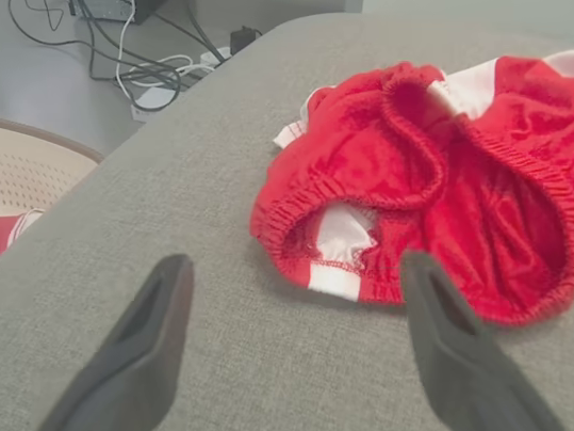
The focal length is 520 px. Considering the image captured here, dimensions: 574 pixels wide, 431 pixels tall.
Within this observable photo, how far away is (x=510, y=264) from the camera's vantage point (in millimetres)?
216

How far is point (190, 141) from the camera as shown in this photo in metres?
0.326

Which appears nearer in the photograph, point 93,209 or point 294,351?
point 294,351

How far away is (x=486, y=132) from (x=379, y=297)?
0.316 ft

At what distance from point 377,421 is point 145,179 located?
181 mm

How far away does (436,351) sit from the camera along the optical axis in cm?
8.1

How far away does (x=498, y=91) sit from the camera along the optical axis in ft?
0.970

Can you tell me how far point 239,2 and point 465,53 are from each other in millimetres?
1364

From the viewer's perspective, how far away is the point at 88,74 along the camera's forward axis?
1.203m

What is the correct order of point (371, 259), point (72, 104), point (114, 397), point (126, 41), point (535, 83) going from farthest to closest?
point (126, 41), point (72, 104), point (535, 83), point (371, 259), point (114, 397)

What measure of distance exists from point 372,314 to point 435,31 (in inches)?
12.23

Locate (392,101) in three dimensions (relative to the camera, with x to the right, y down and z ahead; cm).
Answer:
(5.1, -5.5, 25.2)

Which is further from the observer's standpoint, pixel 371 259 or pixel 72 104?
pixel 72 104

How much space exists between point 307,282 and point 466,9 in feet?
2.114

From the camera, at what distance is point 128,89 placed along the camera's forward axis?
1179 mm

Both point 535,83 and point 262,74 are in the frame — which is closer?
point 535,83

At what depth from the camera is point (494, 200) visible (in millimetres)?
230

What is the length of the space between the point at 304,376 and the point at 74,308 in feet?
0.348

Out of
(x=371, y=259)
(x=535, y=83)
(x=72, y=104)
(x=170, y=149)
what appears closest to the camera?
(x=371, y=259)

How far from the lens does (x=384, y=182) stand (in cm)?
24.3

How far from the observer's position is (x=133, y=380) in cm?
7.8

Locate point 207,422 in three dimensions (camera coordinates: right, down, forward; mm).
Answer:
(-29, 75, 196)

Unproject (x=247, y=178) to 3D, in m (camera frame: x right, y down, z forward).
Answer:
(-0.022, -0.020, 0.289)
